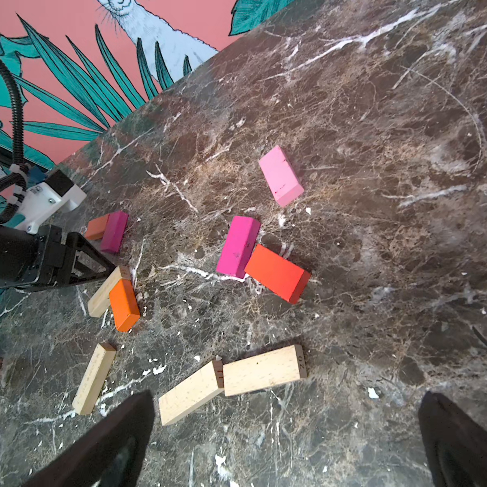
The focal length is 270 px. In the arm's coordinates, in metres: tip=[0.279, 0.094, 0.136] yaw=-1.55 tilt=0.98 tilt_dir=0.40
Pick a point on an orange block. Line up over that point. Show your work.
Orange block: at (269, 269)
Where the gripper would land: (372, 393)
Error right in the picture ≈ -0.078 m
Error up in the picture ≈ 0.096 m
Picture right, in the arm's axes = (cos(yaw), sin(yaw)) = (cos(-1.55), sin(-1.55)) = (0.021, -1.000)
Picture up, in the arm's axes = (-sin(yaw), cos(yaw)) = (1.000, 0.021)
Move = error right × picture right + error up × picture up = -0.078 × (0.021, -1.000) + 0.096 × (1.000, 0.021) = (0.094, 0.080) m
Target = tip + move = (0.279, 0.094) + (0.094, 0.080) = (0.373, 0.174) m
Length of the move = √(0.094² + 0.080²) = 0.123 m
Already lined up (within 0.02 m)? 0.123 ≥ 0.02, so no
